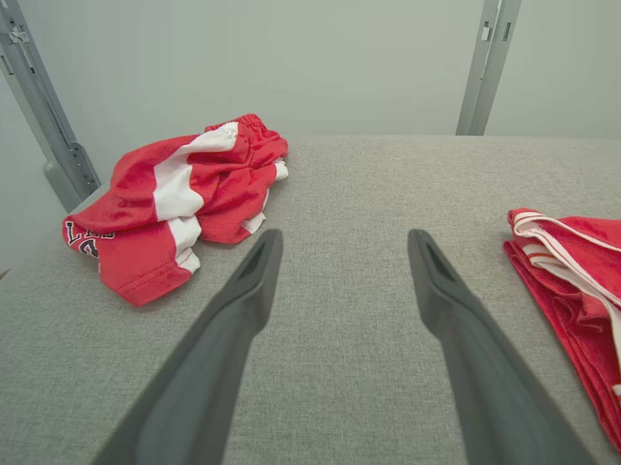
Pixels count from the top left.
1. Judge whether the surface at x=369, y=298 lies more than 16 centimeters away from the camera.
yes
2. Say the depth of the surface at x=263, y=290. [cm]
approx. 8.5 centimeters
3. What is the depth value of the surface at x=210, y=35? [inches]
approx. 26.1 inches
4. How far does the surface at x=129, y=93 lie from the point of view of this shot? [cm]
approx. 74.8 centimeters
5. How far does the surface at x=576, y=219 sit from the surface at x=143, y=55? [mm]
approx. 831 millimeters
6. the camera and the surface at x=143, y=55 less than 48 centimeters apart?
no
